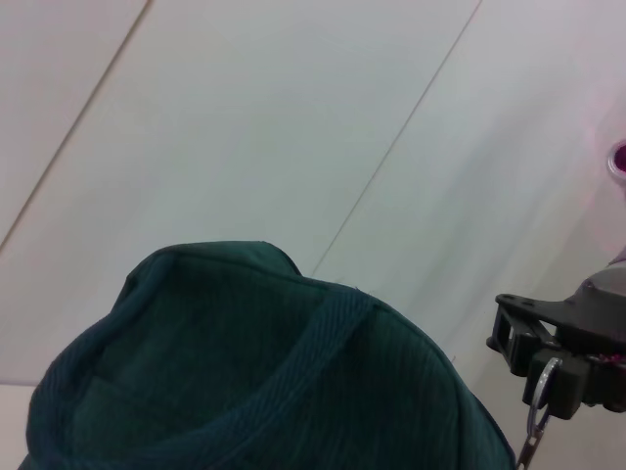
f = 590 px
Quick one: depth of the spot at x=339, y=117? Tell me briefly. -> Close to 58.5 centimeters.
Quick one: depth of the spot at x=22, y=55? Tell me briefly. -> Close to 35.3 centimeters.
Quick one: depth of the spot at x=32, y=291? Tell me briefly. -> Close to 43.3 centimeters.
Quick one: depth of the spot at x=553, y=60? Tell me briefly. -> Close to 88.0 centimeters.
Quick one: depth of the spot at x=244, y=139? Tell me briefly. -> Close to 50.7 centimeters.
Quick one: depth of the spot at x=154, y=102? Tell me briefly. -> Close to 42.9 centimeters.
